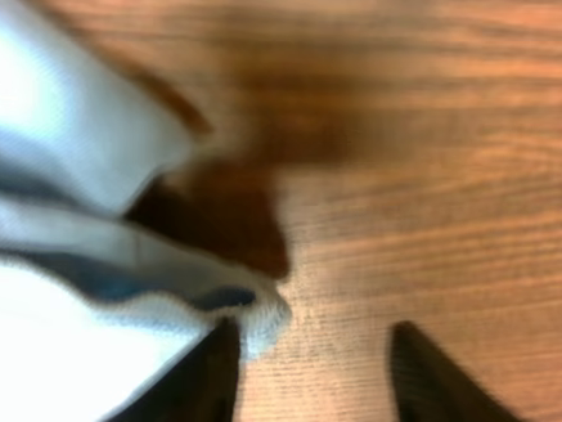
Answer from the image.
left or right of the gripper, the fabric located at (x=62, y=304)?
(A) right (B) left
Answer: B
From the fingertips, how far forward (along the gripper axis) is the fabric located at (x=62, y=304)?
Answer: 0.5in
